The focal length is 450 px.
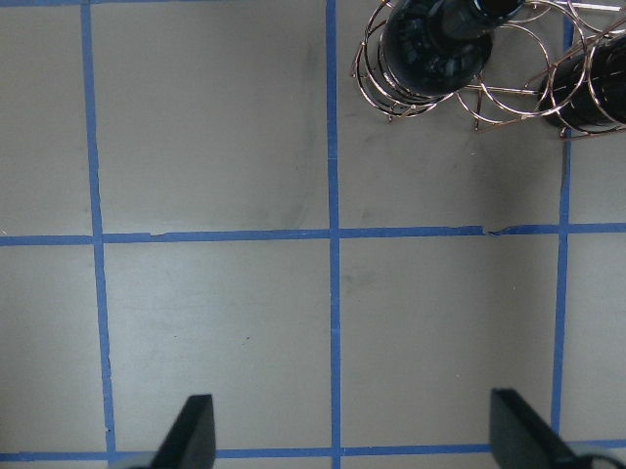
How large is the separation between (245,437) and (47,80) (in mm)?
423

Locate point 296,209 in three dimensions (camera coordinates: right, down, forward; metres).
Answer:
(-0.023, -0.023, 0.465)

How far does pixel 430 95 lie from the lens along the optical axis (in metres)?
0.310

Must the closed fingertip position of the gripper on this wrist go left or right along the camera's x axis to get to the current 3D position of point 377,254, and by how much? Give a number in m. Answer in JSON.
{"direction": "right", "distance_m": 0.050}

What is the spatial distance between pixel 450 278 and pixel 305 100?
0.237 meters

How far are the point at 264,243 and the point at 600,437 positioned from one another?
16.63 inches

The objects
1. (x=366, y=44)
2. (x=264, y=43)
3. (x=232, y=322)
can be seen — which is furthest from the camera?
(x=232, y=322)

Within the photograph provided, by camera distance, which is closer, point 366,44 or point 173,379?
point 366,44

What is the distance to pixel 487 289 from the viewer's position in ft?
1.555

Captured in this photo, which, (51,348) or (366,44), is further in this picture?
(51,348)

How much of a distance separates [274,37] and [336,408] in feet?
1.282

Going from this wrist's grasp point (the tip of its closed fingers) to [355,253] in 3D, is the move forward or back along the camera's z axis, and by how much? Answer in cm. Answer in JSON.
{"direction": "forward", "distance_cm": 31.0}

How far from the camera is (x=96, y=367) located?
0.481 m

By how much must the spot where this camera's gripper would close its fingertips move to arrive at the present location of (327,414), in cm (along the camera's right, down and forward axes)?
(-0.2, 13.8, 32.8)

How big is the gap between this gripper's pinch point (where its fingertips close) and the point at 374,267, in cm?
31.6

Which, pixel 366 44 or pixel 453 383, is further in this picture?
pixel 453 383

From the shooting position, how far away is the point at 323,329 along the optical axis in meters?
0.478

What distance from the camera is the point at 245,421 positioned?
1.602ft

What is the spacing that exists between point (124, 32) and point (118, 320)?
294 mm

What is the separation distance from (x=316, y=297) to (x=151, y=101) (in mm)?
261

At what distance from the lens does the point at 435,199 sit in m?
0.464

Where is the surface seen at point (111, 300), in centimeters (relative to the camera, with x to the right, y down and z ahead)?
(-21.7, 7.2, 47.4)

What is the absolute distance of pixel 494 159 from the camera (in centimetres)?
46.0

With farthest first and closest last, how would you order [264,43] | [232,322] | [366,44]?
[232,322] > [264,43] > [366,44]

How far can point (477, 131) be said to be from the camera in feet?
1.489

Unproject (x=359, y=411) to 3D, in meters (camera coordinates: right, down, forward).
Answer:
(0.044, 0.195, 0.487)

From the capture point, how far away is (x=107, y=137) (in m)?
0.457
